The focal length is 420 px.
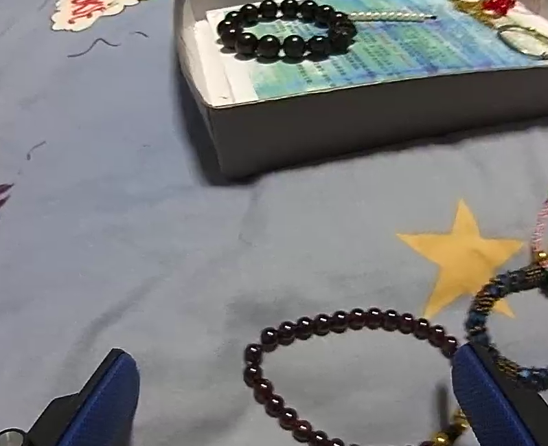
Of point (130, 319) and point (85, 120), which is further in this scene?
point (85, 120)

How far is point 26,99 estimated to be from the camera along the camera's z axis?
0.229m

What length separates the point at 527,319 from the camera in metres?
0.131

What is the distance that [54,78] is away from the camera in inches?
9.51

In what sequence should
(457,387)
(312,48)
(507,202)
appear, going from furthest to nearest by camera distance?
(312,48), (507,202), (457,387)

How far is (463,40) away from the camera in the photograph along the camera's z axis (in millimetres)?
248

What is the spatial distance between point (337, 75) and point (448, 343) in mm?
153

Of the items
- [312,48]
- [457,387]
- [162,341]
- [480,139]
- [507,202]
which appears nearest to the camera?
[457,387]

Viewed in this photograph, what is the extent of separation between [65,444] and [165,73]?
21.2 centimetres

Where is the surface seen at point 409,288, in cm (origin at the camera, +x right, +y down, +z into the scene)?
(4.6, 2.2, 13.7)

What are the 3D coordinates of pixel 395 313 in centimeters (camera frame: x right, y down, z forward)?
(3.9, 2.9, 13.1)

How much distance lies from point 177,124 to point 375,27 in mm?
156

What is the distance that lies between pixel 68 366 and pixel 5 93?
217 millimetres

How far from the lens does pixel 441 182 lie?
163 millimetres

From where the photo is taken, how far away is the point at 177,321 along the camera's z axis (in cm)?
12.9

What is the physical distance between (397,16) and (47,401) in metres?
0.300

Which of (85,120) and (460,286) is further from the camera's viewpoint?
(85,120)

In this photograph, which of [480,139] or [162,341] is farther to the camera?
[480,139]

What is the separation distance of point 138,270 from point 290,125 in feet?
0.252

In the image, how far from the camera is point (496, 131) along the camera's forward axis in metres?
0.181

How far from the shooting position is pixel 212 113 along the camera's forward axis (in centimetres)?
14.8

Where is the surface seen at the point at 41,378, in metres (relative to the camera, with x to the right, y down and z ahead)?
(-0.073, 0.048, 0.112)

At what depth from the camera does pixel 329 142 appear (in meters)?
0.168
